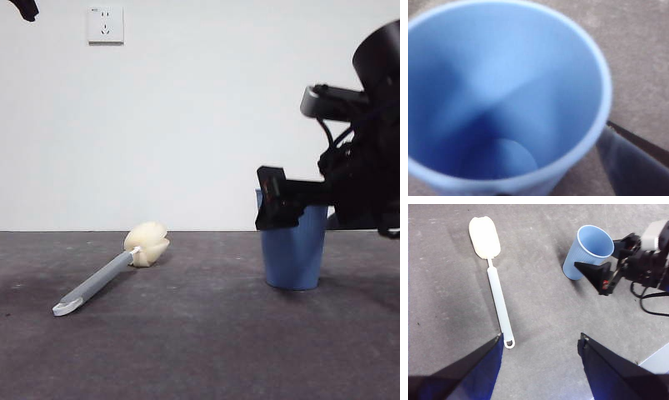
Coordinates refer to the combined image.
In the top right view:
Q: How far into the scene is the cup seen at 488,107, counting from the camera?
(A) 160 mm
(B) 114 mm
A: A
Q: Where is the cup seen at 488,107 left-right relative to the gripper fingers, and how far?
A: 6 mm to the left
